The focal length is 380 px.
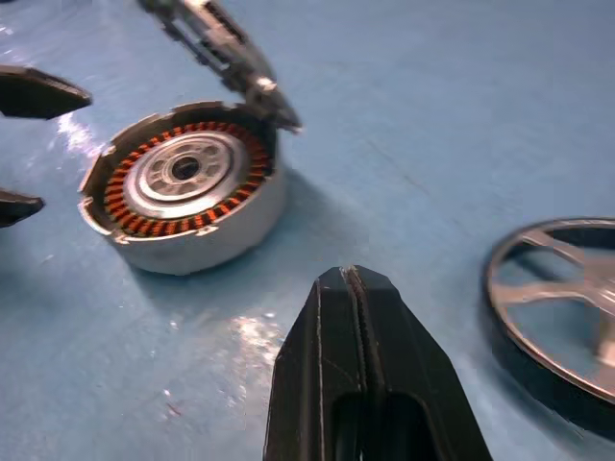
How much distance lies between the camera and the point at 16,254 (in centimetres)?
21.1

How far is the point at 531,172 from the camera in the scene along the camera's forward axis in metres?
0.200

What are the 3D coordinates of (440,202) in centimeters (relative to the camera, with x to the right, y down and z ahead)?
(7.1, -1.5, 19.6)

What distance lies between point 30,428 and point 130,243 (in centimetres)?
8.3

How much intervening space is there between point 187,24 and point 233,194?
72 millimetres

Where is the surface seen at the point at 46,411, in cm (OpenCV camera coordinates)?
(-10.6, 7.4, 15.5)

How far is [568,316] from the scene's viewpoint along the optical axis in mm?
147

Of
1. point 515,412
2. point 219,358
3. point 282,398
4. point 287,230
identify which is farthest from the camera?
point 287,230

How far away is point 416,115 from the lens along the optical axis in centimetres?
23.6

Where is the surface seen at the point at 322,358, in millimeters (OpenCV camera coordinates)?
(3, 21, 64)

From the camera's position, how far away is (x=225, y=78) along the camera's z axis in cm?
17.7

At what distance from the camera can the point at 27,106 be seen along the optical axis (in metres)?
0.210

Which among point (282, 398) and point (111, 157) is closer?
point (282, 398)

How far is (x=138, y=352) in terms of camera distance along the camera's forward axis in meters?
0.167

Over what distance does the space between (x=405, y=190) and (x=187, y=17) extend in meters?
0.130

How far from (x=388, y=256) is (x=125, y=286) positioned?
0.132 metres

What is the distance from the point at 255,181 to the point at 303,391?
0.415 feet

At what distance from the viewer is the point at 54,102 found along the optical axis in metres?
0.211

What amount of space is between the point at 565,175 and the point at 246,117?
0.550ft

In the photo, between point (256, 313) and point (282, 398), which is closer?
point (282, 398)

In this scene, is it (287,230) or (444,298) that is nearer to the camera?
(444,298)

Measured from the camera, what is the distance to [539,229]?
6.39 inches

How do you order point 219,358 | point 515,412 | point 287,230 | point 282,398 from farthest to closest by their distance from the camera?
point 287,230 → point 219,358 → point 515,412 → point 282,398
